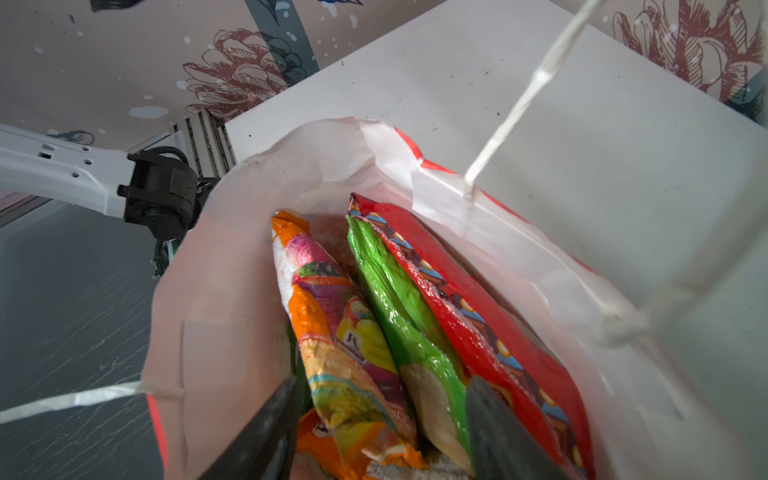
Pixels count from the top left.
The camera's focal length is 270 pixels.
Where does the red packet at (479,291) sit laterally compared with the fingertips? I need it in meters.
right: 0.06 meters
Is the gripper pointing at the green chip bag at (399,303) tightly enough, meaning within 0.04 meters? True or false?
true
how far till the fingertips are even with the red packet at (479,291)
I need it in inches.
3 inches
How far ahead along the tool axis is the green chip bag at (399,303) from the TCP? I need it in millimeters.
72 millimeters
